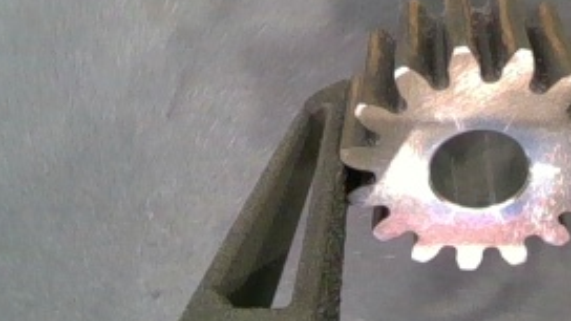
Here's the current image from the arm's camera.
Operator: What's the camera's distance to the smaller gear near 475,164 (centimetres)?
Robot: 10.7 centimetres
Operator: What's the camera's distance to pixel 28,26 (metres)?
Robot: 0.145 metres
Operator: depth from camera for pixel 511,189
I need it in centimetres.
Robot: 10.8 centimetres
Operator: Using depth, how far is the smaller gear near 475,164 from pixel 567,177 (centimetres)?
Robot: 1.5 centimetres
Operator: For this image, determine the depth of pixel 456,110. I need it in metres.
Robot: 0.099 metres
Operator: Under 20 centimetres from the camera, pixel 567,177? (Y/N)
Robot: Y
